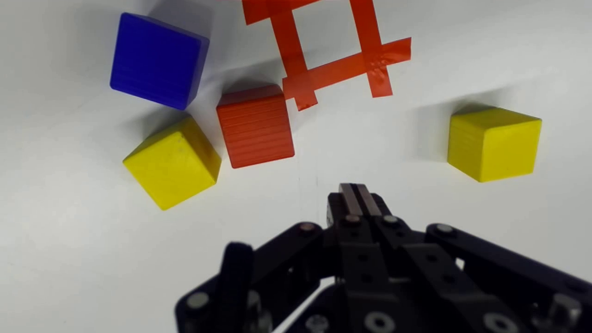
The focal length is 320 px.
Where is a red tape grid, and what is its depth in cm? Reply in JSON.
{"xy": [340, 70], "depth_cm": 27.2}
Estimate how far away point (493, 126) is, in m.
0.256
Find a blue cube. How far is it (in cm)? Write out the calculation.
Position in the image: (157, 61)
Opposite edges: (144, 99), (168, 24)
Span in the image = sqrt((168 - 144)**2 + (99 - 24)**2) = 79 px
Physical span ~ 5.1 cm
Distance from the camera = focal length * physical span / span in the image = 320 * 5.1 / 79 = 20.7 cm
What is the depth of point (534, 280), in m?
0.092
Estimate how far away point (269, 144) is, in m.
0.237
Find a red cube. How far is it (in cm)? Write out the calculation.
Position in the image: (256, 132)
Opposite edges: (222, 132), (288, 119)
Span in the image = sqrt((288 - 222)**2 + (132 - 119)**2) = 67 px
Physical span ~ 4.9 cm
Distance from the camera = focal length * physical span / span in the image = 320 * 4.9 / 67 = 23.4 cm
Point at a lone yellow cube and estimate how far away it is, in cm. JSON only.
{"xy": [496, 143], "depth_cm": 25.9}
